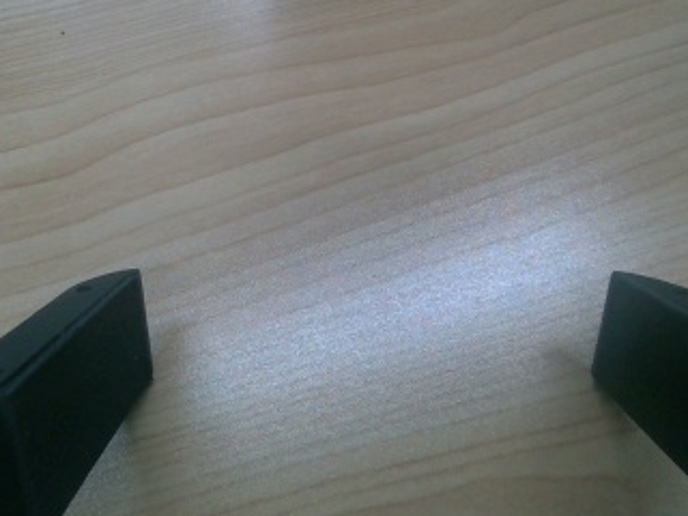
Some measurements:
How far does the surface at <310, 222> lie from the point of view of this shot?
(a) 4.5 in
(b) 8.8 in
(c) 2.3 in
a
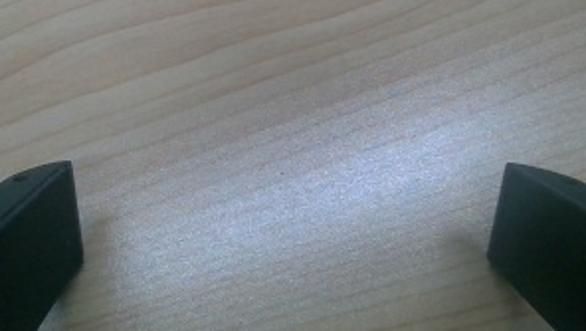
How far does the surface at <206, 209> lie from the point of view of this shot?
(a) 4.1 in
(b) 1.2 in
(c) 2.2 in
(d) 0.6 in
a
